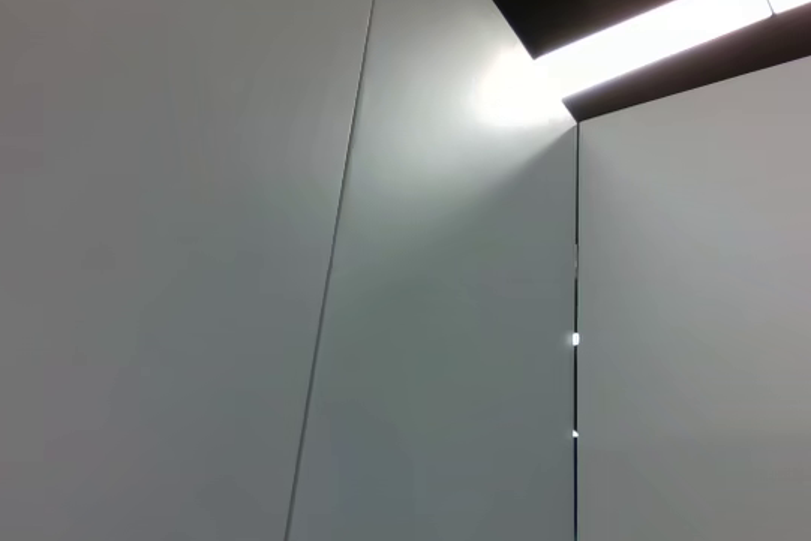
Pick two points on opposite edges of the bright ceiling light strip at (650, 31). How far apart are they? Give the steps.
True size ≈ 10.8 cm
Edge pixels: (644, 14), (661, 57)
Size in pixels = sqrt((661 - 644)^2 + (57 - 14)^2) = 46 px
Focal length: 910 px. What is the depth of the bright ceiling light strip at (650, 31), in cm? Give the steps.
Depth = focal length * true size / size in pixels = 910 * 10.8 / 46 = 213.7 cm
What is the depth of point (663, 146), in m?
0.98
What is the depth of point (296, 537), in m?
0.53
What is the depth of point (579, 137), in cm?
106.1
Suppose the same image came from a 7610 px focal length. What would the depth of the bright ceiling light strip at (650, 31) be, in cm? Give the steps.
Depth = focal length * true size / size in pixels = 7610 * 10.8 / 46 = 1786.7 cm
